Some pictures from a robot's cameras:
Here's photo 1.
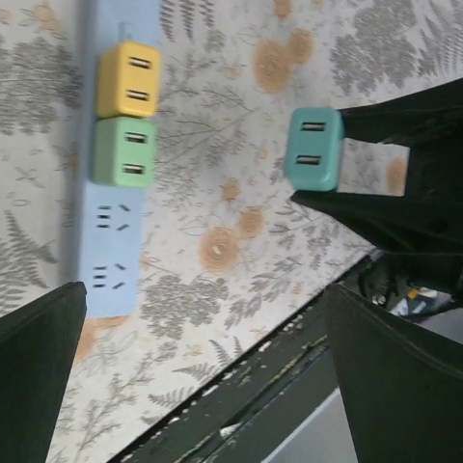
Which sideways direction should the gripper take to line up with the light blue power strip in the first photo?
left
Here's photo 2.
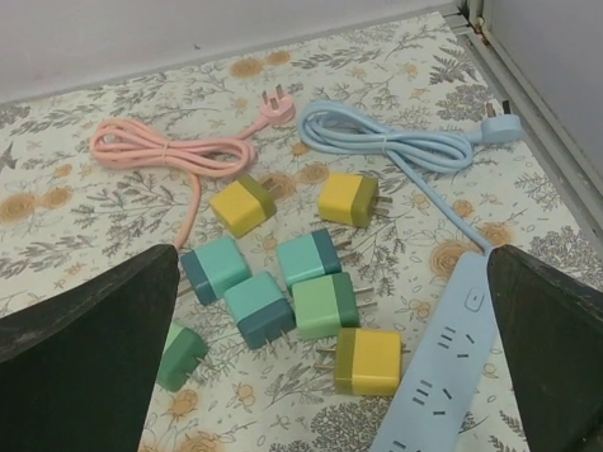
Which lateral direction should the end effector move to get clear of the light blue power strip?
left
